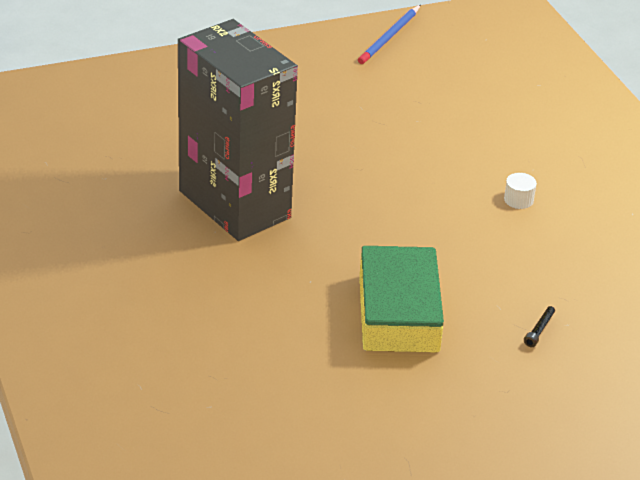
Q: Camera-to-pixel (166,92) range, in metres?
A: 1.71
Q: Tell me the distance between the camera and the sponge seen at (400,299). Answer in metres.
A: 1.42
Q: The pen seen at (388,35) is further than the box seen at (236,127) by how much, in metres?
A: 0.35
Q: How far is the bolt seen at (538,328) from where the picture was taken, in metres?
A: 1.44
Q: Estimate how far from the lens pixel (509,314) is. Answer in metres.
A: 1.46
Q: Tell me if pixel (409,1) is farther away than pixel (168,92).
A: Yep.
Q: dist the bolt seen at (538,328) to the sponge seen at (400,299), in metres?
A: 0.12
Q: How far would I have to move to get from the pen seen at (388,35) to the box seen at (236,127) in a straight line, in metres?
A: 0.40
